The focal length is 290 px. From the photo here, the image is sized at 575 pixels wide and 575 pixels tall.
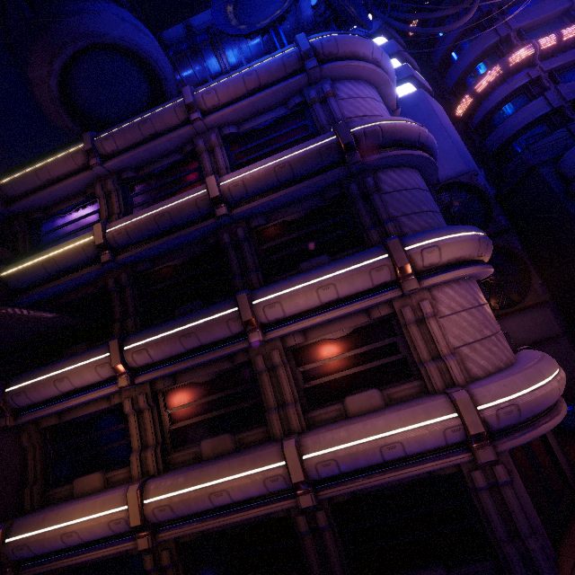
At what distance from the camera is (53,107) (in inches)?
470

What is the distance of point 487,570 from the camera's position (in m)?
7.50

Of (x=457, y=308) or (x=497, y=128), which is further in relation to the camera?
(x=497, y=128)

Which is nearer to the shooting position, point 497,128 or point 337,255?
point 337,255

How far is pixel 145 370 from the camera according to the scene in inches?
394

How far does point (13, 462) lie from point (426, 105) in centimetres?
2849

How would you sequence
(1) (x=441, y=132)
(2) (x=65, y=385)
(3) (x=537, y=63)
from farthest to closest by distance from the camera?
(3) (x=537, y=63), (1) (x=441, y=132), (2) (x=65, y=385)

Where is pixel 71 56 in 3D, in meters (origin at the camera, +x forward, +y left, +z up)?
(11.18, 8.40, 9.00)

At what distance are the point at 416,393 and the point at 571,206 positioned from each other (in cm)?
1419

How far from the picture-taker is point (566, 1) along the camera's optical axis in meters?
22.2

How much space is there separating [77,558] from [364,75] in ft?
65.9

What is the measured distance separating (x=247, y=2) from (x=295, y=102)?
6356 millimetres

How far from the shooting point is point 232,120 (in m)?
12.2

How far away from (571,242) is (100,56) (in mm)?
24099

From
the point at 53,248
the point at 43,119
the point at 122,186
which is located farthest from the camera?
the point at 43,119

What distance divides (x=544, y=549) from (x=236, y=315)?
32.9 feet

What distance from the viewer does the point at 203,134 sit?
1229 cm

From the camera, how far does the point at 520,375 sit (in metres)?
7.88

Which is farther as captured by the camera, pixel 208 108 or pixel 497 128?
pixel 497 128

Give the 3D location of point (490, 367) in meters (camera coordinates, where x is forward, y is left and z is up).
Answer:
(8.72, -6.14, -2.41)

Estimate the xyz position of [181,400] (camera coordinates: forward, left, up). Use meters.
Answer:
(10.38, 3.81, -4.07)

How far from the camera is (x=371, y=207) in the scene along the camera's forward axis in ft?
33.6

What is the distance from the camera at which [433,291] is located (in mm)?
9297
